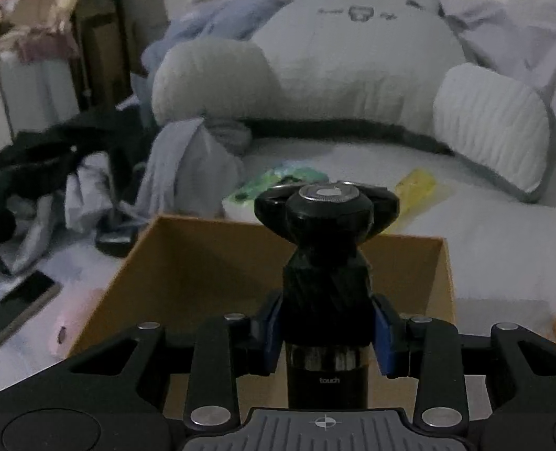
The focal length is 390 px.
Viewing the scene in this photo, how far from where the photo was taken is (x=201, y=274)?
44.2 cm

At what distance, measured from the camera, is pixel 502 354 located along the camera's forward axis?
0.233 ft

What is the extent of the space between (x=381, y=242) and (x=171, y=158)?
336 mm

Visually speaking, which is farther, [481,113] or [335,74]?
[335,74]

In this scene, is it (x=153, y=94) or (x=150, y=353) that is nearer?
(x=150, y=353)

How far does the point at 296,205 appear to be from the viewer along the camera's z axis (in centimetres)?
11.3

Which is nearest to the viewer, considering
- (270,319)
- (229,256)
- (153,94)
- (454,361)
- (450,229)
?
(454,361)

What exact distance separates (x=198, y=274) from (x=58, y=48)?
1189 mm

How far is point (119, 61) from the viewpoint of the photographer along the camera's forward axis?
1.45 m

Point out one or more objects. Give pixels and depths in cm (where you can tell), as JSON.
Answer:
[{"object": "black electric shaver", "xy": [328, 223], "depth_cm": 10.8}, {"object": "dark phone", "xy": [13, 311], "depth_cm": 44.8}, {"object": "big grey armrest pillow", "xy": [352, 66], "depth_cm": 65.6}, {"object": "green tissue pack", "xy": [273, 183]}, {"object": "open cardboard box", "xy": [205, 254], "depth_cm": 41.8}, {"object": "yellow sachet", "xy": [417, 183], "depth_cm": 57.2}]

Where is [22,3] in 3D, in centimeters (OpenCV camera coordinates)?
(-113.6, -91.2, 122.1)

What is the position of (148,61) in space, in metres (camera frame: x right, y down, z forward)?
(-0.493, -0.590, 1.312)

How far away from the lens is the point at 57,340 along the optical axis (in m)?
0.41

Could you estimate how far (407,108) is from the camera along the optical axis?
659 mm

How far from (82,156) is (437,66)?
0.64 metres

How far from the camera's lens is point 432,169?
2.179 feet

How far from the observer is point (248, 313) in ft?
1.42

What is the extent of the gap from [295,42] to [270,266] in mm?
482
